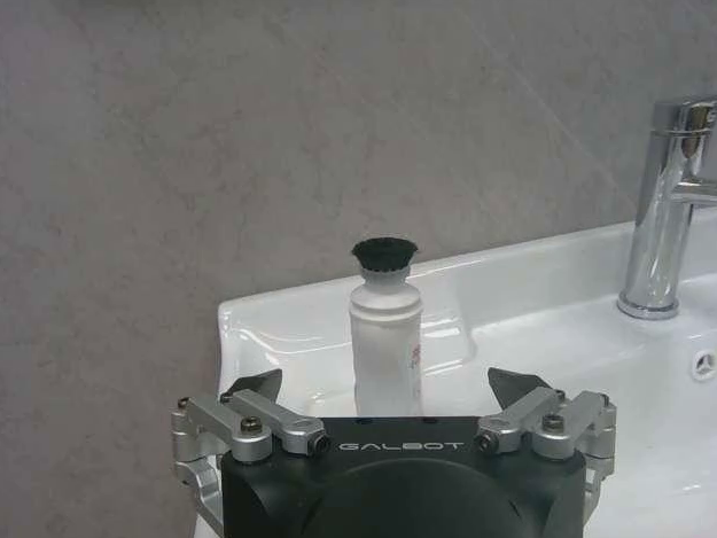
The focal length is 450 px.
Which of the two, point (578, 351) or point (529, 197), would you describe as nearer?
point (578, 351)

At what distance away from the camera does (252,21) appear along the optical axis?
0.35 m

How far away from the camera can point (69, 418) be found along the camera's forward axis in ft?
1.35

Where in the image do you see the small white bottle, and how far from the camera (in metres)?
(384, 336), 0.229 metres

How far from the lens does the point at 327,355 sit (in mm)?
387

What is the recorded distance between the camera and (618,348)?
1.255 feet

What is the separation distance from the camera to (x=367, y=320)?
0.23m

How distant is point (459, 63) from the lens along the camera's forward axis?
388mm

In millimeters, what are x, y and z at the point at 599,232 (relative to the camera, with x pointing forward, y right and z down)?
(456, 246, -38)

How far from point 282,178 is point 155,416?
258 millimetres

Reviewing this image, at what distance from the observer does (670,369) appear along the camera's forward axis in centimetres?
37.7

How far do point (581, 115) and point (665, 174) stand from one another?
0.325ft

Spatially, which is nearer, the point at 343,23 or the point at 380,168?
the point at 343,23

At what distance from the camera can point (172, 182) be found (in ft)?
1.22

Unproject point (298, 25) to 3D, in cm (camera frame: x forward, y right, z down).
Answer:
(35.4, -4.7, -19.1)

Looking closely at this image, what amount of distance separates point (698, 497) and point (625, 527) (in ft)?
0.25

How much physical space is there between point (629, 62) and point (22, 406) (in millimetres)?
638

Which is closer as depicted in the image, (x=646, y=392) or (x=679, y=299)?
(x=646, y=392)
